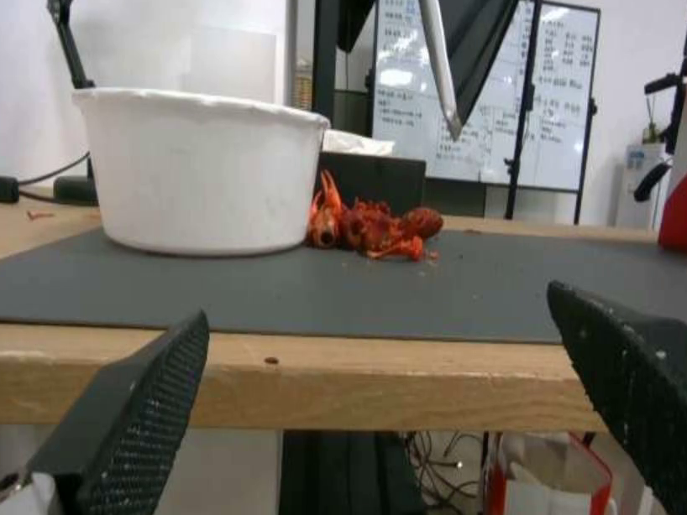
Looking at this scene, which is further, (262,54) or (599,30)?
(599,30)

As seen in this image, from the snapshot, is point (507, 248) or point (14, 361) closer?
point (14, 361)

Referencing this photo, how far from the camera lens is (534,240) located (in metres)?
0.570

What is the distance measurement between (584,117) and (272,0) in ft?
8.563

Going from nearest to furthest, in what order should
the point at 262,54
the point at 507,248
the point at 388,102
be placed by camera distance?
the point at 507,248 < the point at 262,54 < the point at 388,102

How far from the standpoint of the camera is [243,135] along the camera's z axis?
308 mm

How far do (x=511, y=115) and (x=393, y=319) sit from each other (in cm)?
274.9

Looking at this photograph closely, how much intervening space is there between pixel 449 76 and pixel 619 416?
41.05 inches

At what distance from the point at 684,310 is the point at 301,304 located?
26.6 cm

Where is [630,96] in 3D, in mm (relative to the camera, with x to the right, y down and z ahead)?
(1951, -825, 2787)

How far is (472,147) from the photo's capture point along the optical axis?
8.780 ft

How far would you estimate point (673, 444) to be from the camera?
0.075 meters

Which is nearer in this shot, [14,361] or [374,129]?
[14,361]

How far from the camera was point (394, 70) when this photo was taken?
2541 millimetres

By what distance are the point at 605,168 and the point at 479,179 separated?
0.943m

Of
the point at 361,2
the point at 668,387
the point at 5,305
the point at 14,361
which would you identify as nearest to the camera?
the point at 668,387

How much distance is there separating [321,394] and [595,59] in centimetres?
313.3

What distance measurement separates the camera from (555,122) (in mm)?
2696

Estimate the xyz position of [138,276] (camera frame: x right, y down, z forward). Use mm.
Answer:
(-136, 10, 269)

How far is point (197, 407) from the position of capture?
0.171 metres

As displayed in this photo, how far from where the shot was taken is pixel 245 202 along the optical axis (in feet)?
1.071

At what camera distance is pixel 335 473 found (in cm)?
129.1

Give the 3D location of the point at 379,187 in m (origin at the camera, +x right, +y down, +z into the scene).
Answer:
(0.059, -0.087, 0.686)
